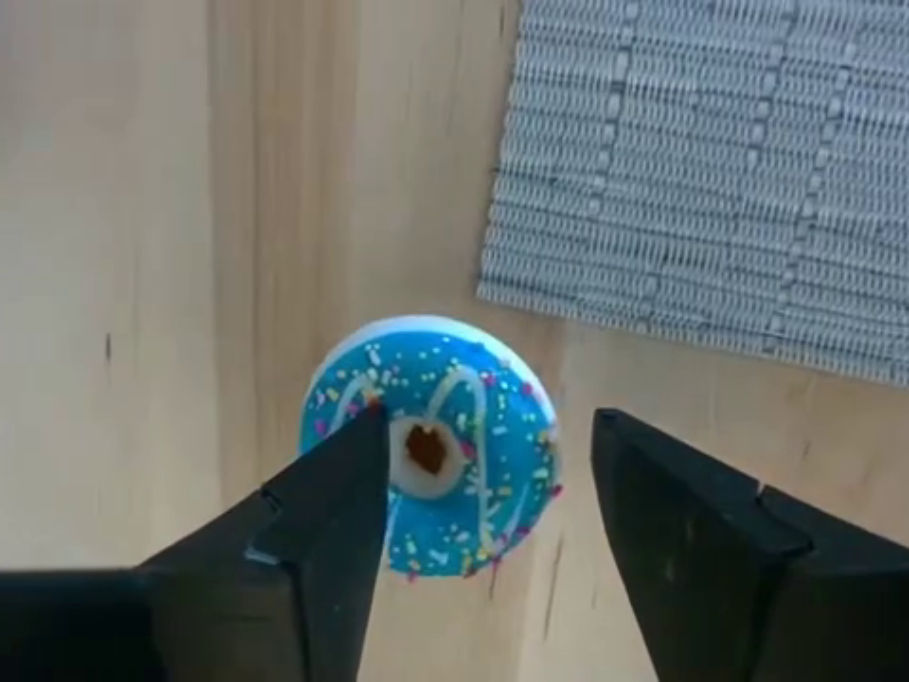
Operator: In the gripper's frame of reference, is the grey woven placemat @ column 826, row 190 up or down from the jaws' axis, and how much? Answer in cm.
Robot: 4.3cm up
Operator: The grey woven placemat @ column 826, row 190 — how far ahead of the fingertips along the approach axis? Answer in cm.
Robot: 1.1cm
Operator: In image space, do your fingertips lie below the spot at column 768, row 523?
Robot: no
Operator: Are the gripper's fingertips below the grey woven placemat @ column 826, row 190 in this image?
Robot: yes
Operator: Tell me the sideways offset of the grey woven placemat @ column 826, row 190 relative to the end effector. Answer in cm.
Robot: 5.5cm to the right
